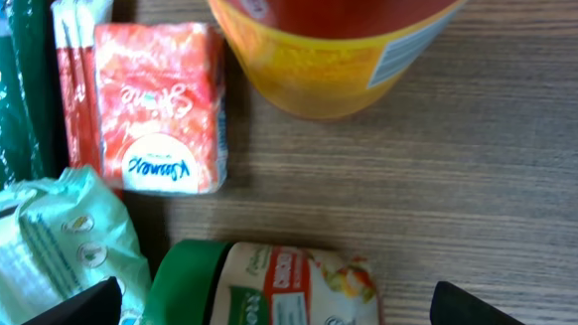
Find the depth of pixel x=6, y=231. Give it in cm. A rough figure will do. 12
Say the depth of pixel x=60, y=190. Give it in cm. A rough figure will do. 13
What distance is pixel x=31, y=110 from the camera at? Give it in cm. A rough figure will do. 15
